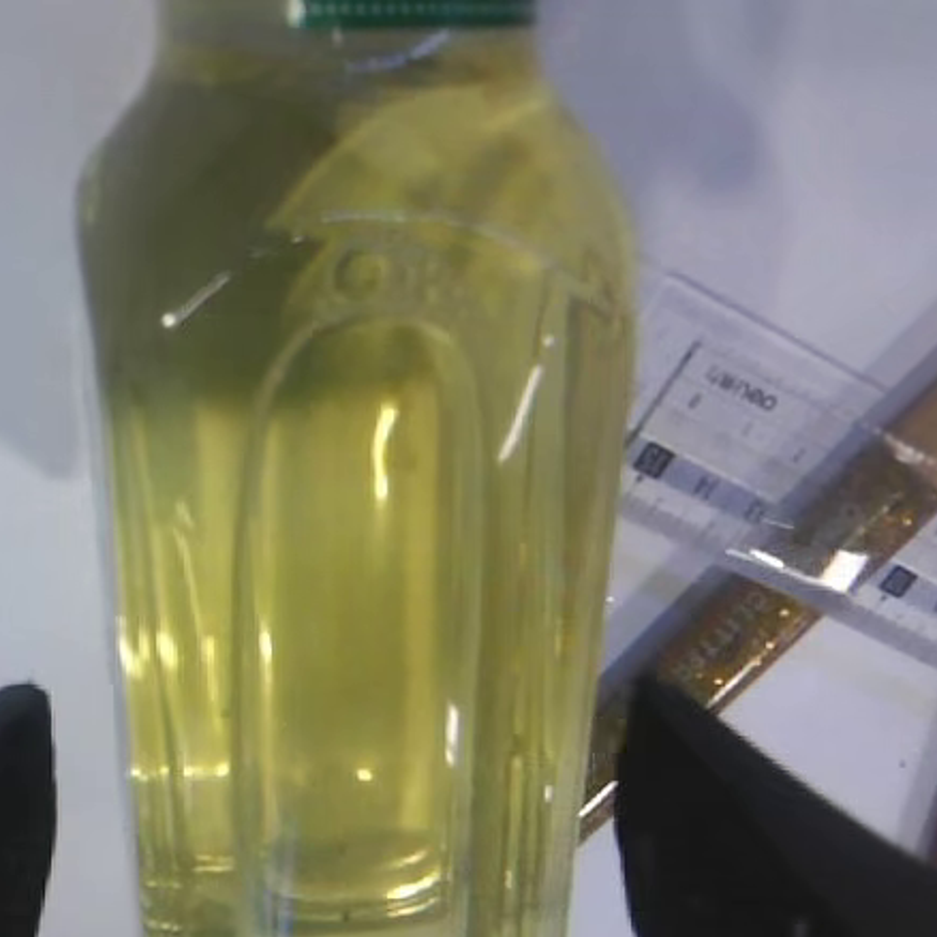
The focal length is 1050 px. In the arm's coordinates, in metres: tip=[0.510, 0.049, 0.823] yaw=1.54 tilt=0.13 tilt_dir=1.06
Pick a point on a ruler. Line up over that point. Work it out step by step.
Ruler: pixel (743, 426)
Where the gripper would land: (292, 521)
Offset right in the picture ≈ 0.069 m
Offset up in the picture ≈ 0.018 m
Picture right, in the arm's axes = (cos(yaw), sin(yaw)) = (cos(1.54), sin(1.54)) = (0.031, 1.000)
Picture up, in the arm's axes = (-sin(yaw), cos(yaw)) = (-1.000, 0.031)
Move = offset right · picture right + offset up · picture up = 0.069 · (0.031, 1.000) + 0.018 · (-1.000, 0.031) = (-0.016, 0.070) m
New position = tip + move = (0.510, 0.049) + (-0.016, 0.070) = (0.494, 0.119) m
Length of the move = √((-0.016)² + 0.070²) = 0.072 m
Lined up before the move (within 0.02 m)? 0.072 ≥ 0.02, so no
